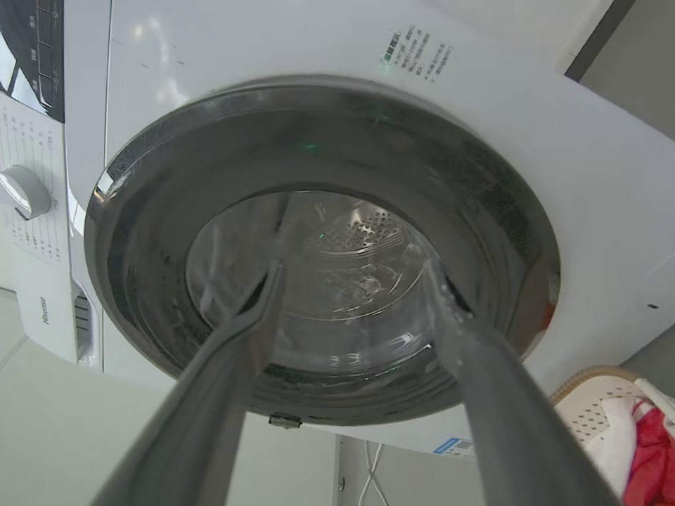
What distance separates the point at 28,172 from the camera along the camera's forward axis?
0.366 metres

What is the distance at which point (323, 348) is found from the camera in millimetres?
522

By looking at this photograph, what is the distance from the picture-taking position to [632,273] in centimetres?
40.4

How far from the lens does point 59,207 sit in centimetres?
38.9

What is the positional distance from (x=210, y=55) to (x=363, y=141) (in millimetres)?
149

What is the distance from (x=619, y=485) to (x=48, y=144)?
776mm

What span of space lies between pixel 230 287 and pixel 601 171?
435 mm

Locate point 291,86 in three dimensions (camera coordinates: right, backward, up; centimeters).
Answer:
(-3.5, -25.9, 12.5)

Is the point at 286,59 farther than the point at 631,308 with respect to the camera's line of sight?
No

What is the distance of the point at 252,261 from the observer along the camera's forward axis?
0.439 meters

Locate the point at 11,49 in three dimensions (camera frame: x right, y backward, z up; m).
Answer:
(-0.296, -0.306, 0.185)

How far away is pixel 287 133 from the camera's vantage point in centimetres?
27.1

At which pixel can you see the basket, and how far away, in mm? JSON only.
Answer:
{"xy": [593, 415], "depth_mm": 454}

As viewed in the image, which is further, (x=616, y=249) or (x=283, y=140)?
(x=616, y=249)

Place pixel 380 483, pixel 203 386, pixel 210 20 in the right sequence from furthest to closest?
pixel 380 483, pixel 210 20, pixel 203 386

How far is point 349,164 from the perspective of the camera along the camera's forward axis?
0.940 ft

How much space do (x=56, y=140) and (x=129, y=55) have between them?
0.128 m

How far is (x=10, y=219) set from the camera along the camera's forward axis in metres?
0.411
